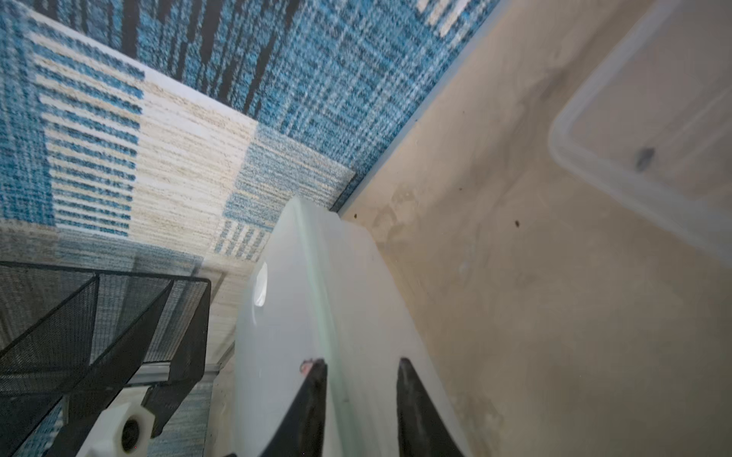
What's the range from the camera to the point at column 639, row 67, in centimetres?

Its depth is about 10.6 cm.

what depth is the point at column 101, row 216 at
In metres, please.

0.286 m from the camera.

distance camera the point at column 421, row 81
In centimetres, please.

Estimated at 23.6 cm.

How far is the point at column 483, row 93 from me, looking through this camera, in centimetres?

Maybe 16.8 cm.

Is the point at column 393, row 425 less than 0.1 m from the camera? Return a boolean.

True

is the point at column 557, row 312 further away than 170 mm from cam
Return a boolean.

False

